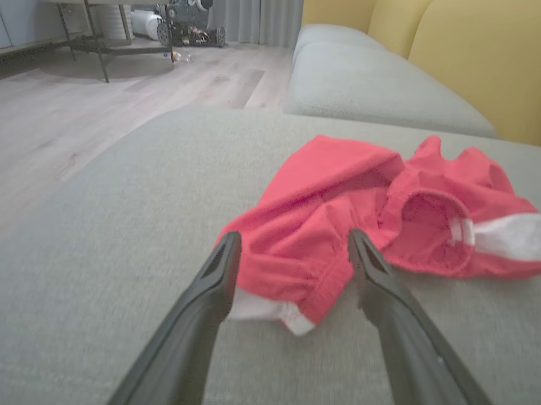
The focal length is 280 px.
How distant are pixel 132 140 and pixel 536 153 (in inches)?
25.17

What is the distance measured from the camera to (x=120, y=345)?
0.188 metres

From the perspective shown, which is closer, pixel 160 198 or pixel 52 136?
pixel 160 198

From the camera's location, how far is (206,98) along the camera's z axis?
168.1 cm

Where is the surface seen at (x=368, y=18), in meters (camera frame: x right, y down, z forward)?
(0.873, -1.648, 2.432)

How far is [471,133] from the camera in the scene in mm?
666

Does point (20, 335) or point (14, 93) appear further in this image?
point (14, 93)

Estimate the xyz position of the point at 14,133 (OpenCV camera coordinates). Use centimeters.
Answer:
(-106.5, -28.8, 119.9)

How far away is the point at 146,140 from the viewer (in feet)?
1.319

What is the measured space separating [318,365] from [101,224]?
0.222 meters

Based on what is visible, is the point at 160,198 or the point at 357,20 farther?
the point at 357,20

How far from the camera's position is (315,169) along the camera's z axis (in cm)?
23.6

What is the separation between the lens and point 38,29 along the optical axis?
189.8cm

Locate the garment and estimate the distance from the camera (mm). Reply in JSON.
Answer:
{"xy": [383, 214], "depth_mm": 217}

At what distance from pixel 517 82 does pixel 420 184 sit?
2.485 ft

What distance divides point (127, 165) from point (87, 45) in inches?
102.16

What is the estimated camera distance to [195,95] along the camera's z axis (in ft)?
5.632

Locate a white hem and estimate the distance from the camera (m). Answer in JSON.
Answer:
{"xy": [265, 311], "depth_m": 0.158}

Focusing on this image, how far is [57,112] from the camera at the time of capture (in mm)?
1389
